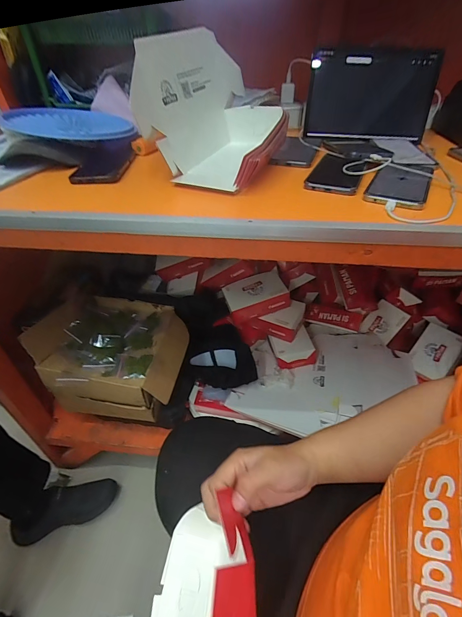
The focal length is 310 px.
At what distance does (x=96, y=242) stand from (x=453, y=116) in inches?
34.45

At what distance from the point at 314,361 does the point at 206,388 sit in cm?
32.2

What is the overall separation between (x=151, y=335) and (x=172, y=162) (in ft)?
1.424

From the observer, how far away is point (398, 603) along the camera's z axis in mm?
170

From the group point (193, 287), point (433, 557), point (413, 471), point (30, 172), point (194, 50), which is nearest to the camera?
point (433, 557)

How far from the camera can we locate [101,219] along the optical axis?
0.398 m

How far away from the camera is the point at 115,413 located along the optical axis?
0.775m

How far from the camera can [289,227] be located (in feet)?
1.254

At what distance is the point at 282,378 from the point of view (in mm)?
884

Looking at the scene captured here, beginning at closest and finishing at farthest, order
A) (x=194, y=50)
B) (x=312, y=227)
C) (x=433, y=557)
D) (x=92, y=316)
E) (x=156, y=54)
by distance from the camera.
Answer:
(x=433, y=557) → (x=312, y=227) → (x=156, y=54) → (x=194, y=50) → (x=92, y=316)

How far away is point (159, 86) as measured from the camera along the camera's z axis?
47.0cm

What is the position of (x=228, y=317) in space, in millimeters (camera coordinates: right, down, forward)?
(-9, 27, 985)

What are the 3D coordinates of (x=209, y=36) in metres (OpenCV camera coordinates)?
(-0.034, -0.439, 0.504)

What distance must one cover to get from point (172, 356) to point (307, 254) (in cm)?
47.7

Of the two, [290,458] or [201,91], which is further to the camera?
[201,91]

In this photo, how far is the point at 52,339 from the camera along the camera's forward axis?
2.435 ft

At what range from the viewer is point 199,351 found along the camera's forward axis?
93.4 centimetres

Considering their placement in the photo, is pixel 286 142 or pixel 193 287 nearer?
pixel 286 142

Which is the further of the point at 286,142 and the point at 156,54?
the point at 286,142

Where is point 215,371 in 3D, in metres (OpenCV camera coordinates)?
(-0.044, 0.176, 0.872)

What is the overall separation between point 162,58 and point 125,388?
0.607 metres

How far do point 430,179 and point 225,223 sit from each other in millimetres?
342

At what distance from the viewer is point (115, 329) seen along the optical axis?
0.809m
